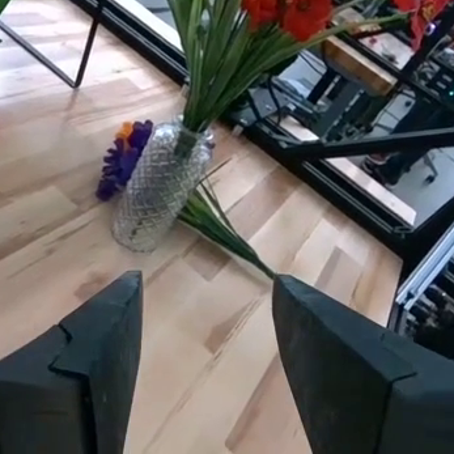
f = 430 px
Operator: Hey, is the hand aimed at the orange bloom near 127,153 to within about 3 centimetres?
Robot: no
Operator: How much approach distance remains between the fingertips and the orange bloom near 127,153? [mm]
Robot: 331
